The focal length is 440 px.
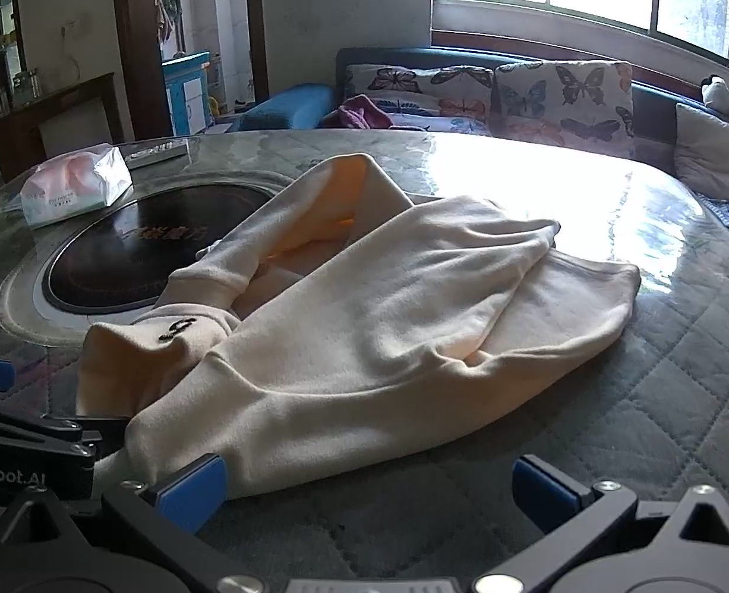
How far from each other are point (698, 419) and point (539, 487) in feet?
0.593

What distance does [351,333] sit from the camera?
0.709 feet

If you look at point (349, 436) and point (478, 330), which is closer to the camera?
point (349, 436)

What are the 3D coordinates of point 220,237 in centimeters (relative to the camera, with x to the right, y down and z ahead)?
(-12.9, -5.5, 38.2)

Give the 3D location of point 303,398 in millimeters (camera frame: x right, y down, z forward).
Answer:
(-25, 41, 177)

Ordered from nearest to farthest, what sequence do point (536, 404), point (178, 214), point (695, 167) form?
point (536, 404), point (178, 214), point (695, 167)

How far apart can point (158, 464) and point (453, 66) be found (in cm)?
195.1

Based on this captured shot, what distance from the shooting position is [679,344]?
25.2 centimetres

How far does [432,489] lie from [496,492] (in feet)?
0.092

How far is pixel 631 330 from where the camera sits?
0.867 feet

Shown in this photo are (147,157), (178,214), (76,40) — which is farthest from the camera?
(76,40)

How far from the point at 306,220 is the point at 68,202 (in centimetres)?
34.1

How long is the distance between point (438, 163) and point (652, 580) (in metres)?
0.520

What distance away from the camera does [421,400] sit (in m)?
0.180

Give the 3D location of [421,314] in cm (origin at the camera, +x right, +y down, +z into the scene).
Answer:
(3.0, 0.9, 22.9)

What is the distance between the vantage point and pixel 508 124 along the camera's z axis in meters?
1.686

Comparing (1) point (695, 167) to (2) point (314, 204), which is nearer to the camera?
(2) point (314, 204)

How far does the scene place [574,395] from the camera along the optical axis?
0.216 metres

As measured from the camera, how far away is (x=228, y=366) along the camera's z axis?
172mm

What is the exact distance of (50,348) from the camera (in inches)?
10.50

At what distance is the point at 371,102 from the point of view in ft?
5.183

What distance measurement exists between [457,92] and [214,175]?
1465mm

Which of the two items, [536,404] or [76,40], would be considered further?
[76,40]
